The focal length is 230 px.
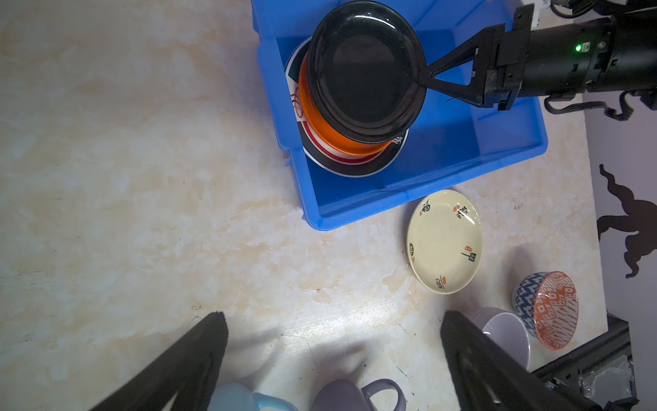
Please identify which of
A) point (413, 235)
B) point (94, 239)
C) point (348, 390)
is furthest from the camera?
point (413, 235)

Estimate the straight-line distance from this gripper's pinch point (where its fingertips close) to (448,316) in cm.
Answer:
4.8

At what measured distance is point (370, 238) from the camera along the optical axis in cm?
33.7

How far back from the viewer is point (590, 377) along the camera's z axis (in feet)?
1.591

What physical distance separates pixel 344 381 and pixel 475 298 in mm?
258

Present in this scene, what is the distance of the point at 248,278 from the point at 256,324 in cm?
5.3

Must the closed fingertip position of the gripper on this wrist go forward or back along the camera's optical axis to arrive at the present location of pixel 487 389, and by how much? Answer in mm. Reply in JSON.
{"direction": "back", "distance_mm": 21}

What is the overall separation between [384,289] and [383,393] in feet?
0.449

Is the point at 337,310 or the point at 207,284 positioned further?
the point at 337,310

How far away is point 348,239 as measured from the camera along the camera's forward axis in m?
0.325

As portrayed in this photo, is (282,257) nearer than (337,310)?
Yes

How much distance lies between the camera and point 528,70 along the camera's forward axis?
0.220 metres

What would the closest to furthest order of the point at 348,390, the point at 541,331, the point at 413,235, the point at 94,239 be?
1. the point at 94,239
2. the point at 348,390
3. the point at 413,235
4. the point at 541,331

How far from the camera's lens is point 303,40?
0.313 meters

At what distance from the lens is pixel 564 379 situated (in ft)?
1.485

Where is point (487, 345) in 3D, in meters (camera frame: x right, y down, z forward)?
(0.050, 0.044, 0.073)

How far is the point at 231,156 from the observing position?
0.913ft

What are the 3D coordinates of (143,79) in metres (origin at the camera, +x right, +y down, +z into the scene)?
(-0.206, -0.120, 0.252)

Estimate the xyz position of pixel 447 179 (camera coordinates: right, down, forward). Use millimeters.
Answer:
(134, -19, 265)

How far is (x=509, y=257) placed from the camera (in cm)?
43.1

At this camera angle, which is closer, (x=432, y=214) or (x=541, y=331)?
(x=432, y=214)

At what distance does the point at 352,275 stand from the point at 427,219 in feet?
0.496

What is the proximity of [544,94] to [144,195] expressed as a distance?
0.427 meters

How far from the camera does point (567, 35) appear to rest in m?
0.204

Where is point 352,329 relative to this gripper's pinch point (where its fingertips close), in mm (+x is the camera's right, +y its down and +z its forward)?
(31, 121, 226)

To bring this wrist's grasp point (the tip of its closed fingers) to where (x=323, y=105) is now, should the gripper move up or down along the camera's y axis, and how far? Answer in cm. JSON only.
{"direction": "up", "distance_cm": 14.7}

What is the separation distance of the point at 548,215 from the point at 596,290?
0.742ft
